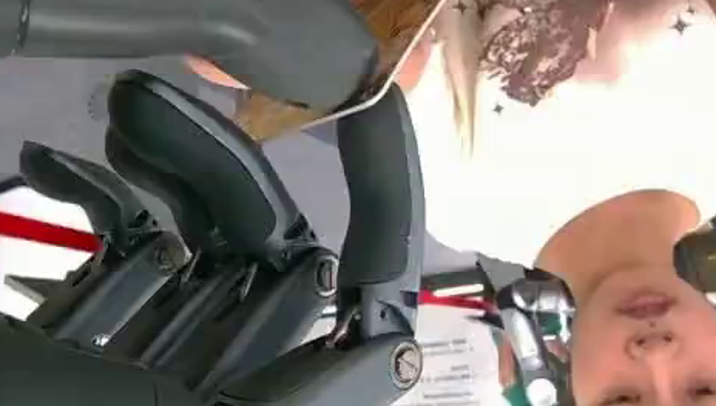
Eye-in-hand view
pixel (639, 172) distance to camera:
0.624 meters
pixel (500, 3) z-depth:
0.608 meters
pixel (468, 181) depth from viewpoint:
0.646 meters
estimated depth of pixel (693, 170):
0.627 meters
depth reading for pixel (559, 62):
0.591 meters
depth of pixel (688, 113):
0.593 meters
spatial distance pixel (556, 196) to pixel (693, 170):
0.129 meters
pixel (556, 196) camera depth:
0.642 meters
